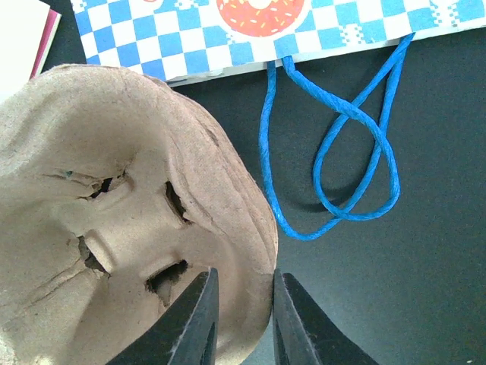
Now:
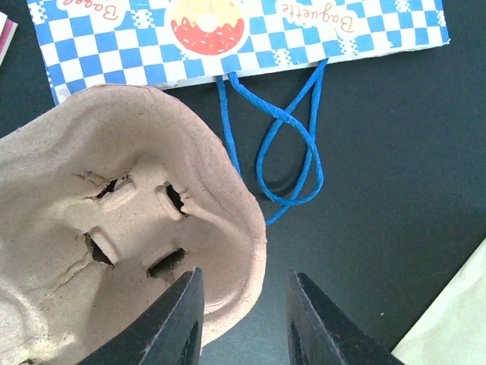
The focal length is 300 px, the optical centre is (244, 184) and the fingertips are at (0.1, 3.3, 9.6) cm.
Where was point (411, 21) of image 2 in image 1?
out of view
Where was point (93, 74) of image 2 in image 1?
[131, 64]
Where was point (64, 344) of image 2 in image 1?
out of view
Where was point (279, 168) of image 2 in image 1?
[342, 173]
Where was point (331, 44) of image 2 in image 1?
[420, 13]
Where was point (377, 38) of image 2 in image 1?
out of view
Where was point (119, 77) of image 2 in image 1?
[158, 68]
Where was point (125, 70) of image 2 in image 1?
[164, 59]
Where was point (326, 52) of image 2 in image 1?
[413, 24]
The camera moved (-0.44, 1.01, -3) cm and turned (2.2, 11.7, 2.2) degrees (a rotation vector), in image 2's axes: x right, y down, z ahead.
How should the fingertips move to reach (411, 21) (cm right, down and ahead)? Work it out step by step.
Match in image 1: out of view, so can't triangulate
Depth by eye ≈ 20.8 cm
Right of the camera ≈ 11.9 cm
Down from the camera ≈ -11.5 cm
From the fingertips = (right, down, depth) - fingertips = (11.9, -11.5, 20.8) - (0.1, 3.3, 9.6) = (11.8, -14.8, 11.2) cm
Between the fingers? no
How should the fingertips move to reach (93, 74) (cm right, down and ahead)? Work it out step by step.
Match in image 1: (131, 64)
Lens distortion: small
With the camera's turn undone = (131, 64) rotated by (-2.2, -11.7, -2.2) degrees = (52, 71)
Disparity in x = 52 - 93 = -41 px
Pixels from centre = 52 - 244 = -192 px
Depth = (focal length · move right - pixels from centre · move ahead) / disparity = (300 · (-0.44) - (-192) · (-3)) / (-41) = (-132 - 576) / (-41) = -708 / (-41) = 17.3 cm
Right of the camera ≈ -8.8 cm
Down from the camera ≈ -6.5 cm
From the fingertips = (right, down, depth) - fingertips = (-8.8, -6.5, 17.3) - (0.1, 3.3, 9.6) = (-8.9, -9.8, 7.7) cm
Between the fingers? no
